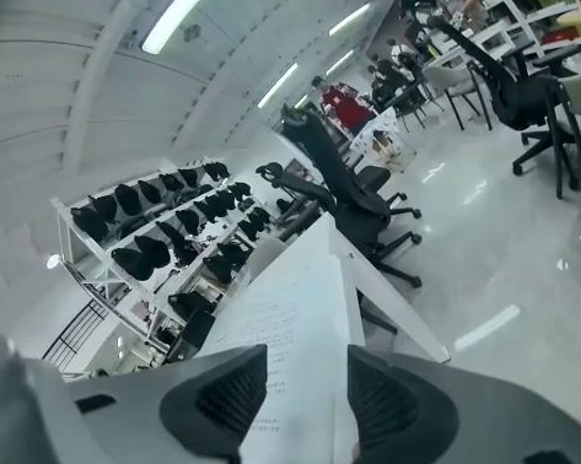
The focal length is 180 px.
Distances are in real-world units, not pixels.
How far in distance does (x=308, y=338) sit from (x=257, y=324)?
13.1 centimetres

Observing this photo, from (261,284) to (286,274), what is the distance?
124 mm

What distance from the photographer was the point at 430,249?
920mm

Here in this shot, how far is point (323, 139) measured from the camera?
0.75m

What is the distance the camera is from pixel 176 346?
0.51 meters

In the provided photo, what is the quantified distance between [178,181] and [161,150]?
5.969ft

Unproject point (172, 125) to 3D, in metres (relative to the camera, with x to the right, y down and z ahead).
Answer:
(-1.839, -1.685, 2.511)

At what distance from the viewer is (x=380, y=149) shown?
237.2 centimetres

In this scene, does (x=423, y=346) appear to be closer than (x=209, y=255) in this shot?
Yes

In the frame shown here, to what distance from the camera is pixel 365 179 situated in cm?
124.5

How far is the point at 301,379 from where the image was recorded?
0.12 m

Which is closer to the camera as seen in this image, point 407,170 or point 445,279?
point 445,279

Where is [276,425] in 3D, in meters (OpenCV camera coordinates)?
(-0.014, 0.147, 0.098)

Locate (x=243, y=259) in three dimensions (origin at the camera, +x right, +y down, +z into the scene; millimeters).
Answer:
(-379, 218, 1469)

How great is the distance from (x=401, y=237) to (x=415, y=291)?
37.7 cm

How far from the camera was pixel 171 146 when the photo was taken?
2880 millimetres

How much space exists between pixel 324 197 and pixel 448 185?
0.98m

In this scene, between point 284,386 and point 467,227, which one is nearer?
point 284,386

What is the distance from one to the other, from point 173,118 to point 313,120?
9.238ft

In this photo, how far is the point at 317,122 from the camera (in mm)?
712

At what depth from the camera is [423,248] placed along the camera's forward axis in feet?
3.20

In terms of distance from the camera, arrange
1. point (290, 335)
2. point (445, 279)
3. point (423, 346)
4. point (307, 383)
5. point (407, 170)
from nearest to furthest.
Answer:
1. point (307, 383)
2. point (290, 335)
3. point (423, 346)
4. point (445, 279)
5. point (407, 170)

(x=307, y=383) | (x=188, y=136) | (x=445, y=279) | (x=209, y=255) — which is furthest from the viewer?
(x=188, y=136)
